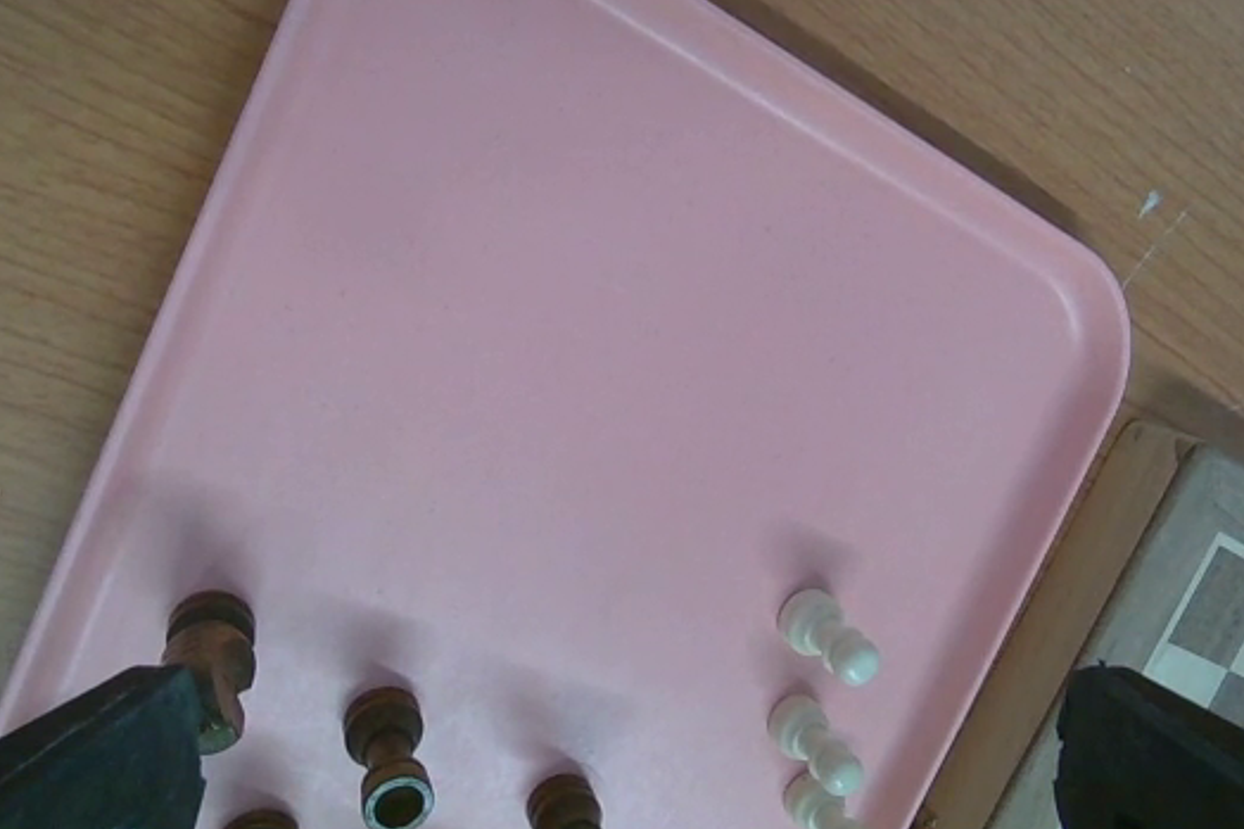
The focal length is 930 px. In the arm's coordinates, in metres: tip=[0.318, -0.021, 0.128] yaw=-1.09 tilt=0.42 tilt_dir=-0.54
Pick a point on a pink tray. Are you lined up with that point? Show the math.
Pink tray: at (575, 338)
Going straight down, the gripper lands at: (443, 445)
Error right in the picture ~ 0.029 m
Error up in the picture ~ 0.022 m
Picture right, in the arm's axes = (cos(yaw), sin(yaw)) = (cos(-1.09), sin(-1.09)) = (0.462, -0.887)
Picture up, in the arm's axes = (-sin(yaw), cos(yaw)) = (0.887, 0.462)
Move = error right * picture right + error up * picture up = 0.029 * (0.462, -0.887) + 0.022 * (0.887, 0.462) = (0.033, -0.016) m
Goal = tip + move = (0.318, -0.021) + (0.033, -0.016) = (0.351, -0.037) m
Distance to move = sqrt(0.033**2 + (-0.016)**2) = 0.037 m
Lined up (within 0.02 m)? 0.037 >= 0.02, so no
